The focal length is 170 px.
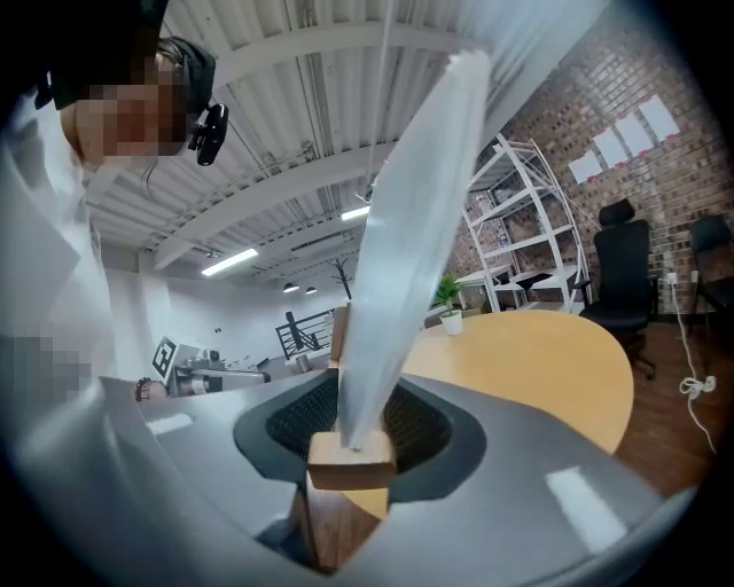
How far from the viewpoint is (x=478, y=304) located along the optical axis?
7.921 feet

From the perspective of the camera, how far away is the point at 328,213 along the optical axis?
3.467 meters

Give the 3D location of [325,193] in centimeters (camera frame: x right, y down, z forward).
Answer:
(-67.9, -165.3, 275.0)

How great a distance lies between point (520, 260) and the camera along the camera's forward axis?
5.896 feet

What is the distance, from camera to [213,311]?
3.437m

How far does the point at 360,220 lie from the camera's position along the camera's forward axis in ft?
12.390

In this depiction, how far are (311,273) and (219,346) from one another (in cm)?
312.3

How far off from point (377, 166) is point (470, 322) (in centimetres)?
217.8

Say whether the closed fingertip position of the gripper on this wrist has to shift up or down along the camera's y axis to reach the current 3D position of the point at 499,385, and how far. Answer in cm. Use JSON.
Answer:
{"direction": "down", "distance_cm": 18.6}

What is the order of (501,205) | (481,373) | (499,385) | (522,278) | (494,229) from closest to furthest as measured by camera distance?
1. (499,385)
2. (481,373)
3. (501,205)
4. (522,278)
5. (494,229)

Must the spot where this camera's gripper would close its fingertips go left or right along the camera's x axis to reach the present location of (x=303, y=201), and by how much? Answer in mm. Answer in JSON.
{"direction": "left", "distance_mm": 1058}

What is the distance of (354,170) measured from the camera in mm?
1949

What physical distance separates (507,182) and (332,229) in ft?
10.815

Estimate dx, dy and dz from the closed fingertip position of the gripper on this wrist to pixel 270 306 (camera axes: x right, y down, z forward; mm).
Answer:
(-2945, 539, 4906)

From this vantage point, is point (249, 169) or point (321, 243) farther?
point (321, 243)

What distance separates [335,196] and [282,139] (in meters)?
1.578

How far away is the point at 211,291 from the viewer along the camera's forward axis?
3.523 meters

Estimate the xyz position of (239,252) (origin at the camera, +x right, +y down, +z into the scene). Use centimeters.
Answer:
(-214.2, -60.2, 255.2)

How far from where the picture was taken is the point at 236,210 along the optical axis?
6.133 ft

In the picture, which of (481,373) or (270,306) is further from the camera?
(270,306)

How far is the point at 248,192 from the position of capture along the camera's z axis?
1.871 m

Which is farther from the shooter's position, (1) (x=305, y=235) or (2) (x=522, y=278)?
(1) (x=305, y=235)

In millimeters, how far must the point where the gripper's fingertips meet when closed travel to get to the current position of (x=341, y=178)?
2458

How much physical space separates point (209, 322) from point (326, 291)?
3.185 m

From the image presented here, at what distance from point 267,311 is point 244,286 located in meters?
1.061

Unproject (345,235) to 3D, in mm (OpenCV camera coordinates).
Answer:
(-469, -1340, 4290)

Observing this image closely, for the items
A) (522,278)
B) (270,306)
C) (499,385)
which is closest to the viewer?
(499,385)
